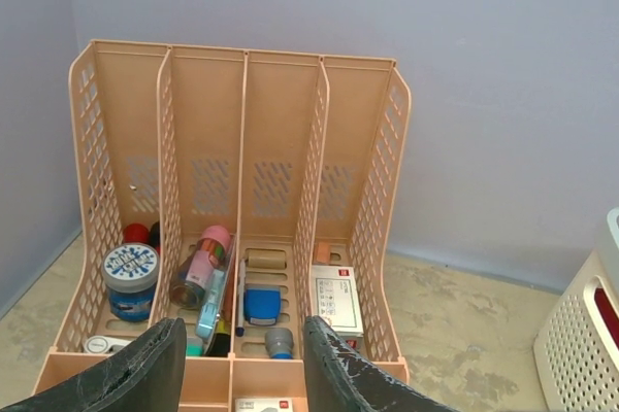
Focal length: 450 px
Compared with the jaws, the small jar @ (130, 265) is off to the left.
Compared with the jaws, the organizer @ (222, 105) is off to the left.
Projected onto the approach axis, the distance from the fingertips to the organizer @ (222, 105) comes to 378 mm.
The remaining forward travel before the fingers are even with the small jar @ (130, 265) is 239 mm.
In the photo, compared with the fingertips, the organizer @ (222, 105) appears higher.
